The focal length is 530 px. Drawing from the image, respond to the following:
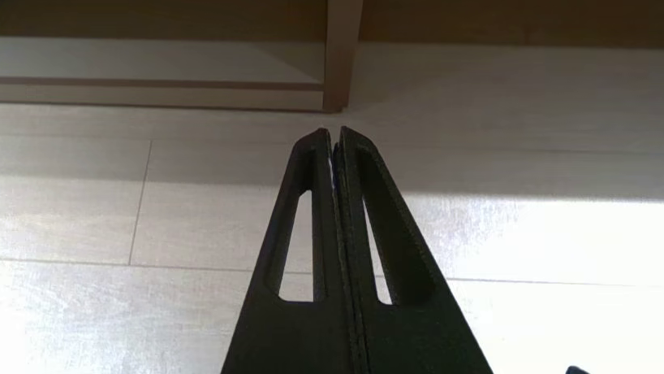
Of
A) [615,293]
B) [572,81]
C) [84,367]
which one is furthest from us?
[572,81]

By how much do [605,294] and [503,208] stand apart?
16.6 cm

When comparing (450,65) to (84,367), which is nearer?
(84,367)

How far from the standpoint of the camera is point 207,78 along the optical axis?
29.26 inches

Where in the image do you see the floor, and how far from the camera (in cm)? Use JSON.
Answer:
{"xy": [10, 210], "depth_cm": 73.1}

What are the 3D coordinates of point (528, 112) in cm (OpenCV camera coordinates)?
(29.9, -11.5, 83.4)

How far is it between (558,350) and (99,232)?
62.8cm

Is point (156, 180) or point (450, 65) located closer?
point (156, 180)

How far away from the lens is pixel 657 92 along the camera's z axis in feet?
2.82

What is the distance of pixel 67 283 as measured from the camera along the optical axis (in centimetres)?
69.5

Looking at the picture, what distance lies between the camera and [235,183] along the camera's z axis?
766mm

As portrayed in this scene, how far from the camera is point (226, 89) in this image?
29.70 inches

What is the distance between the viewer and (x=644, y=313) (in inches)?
28.37

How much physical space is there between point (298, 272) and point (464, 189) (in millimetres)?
268

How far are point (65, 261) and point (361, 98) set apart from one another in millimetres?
496

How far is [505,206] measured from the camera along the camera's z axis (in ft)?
2.53

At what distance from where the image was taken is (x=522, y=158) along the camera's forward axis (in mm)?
803

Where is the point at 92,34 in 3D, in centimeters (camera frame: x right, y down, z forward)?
(-36.4, -23.2, 76.5)
